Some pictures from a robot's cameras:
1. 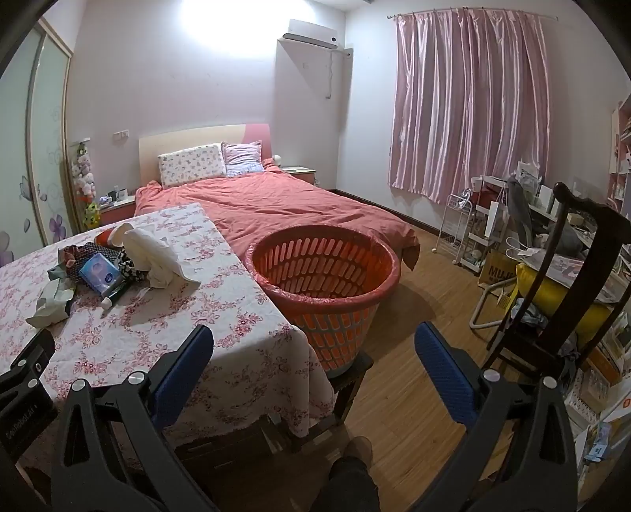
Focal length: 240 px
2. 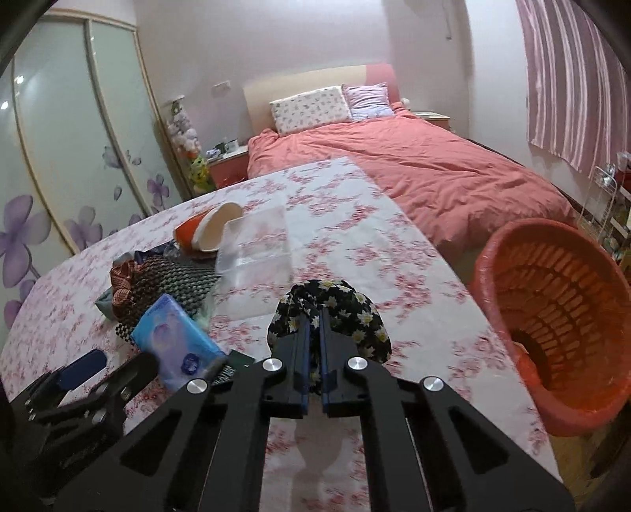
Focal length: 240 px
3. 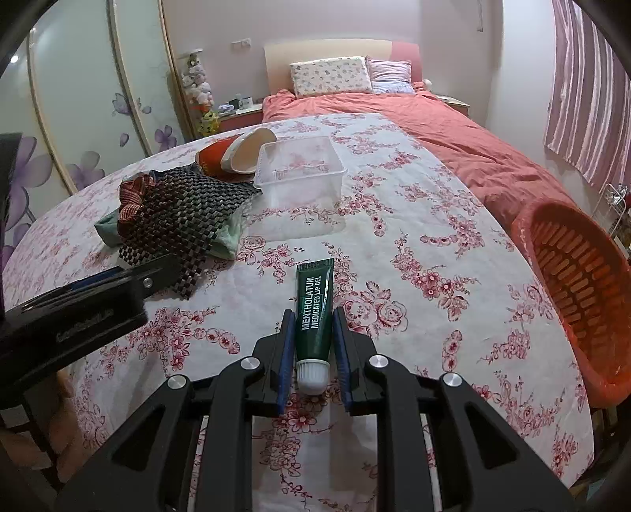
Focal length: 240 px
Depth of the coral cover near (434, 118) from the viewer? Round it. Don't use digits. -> Four feet
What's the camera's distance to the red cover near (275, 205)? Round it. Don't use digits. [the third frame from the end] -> Five feet
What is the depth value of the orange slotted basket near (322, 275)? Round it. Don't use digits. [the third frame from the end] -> Two feet
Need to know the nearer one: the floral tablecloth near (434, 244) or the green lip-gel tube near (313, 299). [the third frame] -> The green lip-gel tube
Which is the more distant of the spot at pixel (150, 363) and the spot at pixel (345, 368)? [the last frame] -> The spot at pixel (150, 363)
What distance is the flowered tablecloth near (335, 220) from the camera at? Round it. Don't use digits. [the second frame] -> One foot
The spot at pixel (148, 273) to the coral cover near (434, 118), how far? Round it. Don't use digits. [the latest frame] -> Five feet
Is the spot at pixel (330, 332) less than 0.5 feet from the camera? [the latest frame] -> Yes
